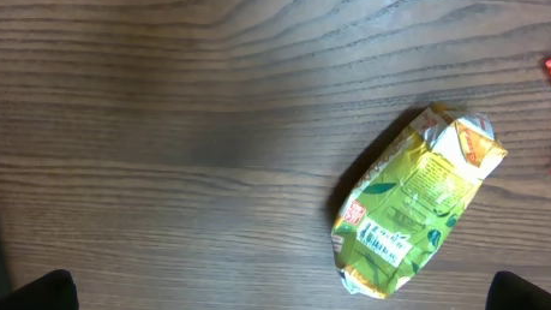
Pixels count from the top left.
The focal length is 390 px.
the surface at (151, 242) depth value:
12.1 inches.
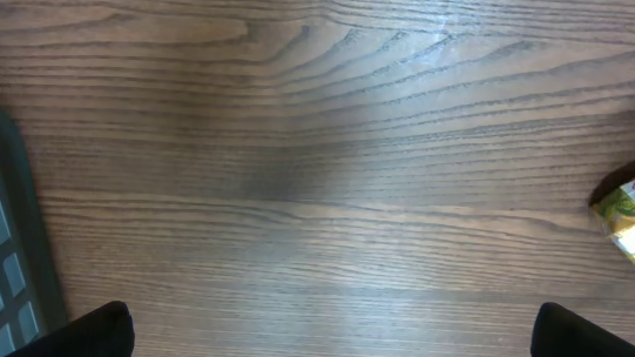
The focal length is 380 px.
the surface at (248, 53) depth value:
10.0 inches.
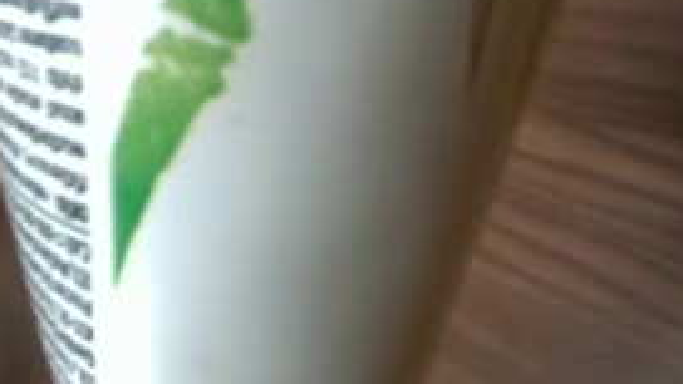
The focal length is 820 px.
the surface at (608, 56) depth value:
7.9 inches.
